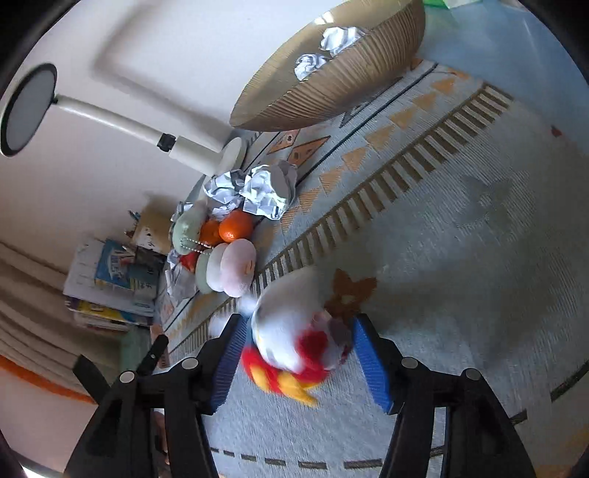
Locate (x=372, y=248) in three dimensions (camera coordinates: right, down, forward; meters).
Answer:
(0.045, -0.007, 0.131)

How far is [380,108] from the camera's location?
0.156m

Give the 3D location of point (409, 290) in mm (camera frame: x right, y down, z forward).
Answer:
(58, 16, 107)

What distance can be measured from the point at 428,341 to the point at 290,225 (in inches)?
5.64

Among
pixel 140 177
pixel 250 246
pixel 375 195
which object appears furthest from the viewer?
pixel 140 177

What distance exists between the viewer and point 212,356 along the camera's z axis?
7.6 centimetres

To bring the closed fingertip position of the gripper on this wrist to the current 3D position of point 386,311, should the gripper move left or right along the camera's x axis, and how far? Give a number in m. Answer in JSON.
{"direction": "right", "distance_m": 0.047}

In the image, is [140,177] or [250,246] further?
[140,177]

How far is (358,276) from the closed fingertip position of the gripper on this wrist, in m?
0.044

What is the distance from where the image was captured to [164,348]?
25.3 cm

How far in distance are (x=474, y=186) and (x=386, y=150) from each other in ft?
0.233

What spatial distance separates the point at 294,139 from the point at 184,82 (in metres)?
0.291

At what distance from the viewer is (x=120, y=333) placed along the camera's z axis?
1.932 ft

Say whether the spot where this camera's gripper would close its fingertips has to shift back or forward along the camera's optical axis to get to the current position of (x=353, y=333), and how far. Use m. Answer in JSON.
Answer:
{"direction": "back", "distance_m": 0.020}

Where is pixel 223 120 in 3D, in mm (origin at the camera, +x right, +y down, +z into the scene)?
(-151, -285, 380)

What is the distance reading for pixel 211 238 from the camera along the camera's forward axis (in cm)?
26.0

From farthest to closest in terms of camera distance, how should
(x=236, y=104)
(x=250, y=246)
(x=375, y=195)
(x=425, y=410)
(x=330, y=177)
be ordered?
(x=236, y=104) > (x=250, y=246) > (x=330, y=177) > (x=375, y=195) > (x=425, y=410)

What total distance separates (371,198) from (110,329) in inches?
34.52

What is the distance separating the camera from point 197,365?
69 millimetres

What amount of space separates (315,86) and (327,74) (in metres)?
0.012

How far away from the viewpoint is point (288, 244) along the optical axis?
0.625 feet

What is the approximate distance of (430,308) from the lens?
0.314ft

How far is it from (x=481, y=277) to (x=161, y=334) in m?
0.351

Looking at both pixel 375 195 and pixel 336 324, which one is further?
pixel 375 195

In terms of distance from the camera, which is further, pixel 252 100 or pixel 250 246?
pixel 252 100

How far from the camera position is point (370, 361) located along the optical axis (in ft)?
0.262

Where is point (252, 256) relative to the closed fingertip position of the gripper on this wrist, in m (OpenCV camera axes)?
(-0.042, -0.039, 0.074)
